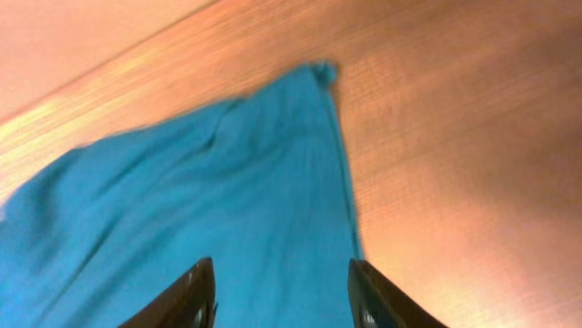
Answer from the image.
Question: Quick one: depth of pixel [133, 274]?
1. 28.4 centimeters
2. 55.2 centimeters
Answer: 1

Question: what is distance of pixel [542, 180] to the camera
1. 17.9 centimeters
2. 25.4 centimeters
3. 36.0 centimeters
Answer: 2

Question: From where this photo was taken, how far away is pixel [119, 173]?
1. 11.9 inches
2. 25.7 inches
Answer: 1

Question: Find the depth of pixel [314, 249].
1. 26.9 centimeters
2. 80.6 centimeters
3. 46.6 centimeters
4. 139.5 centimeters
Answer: 1

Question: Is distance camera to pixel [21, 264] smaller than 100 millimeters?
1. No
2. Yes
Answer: 1

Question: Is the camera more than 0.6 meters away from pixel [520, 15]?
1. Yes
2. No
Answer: 2

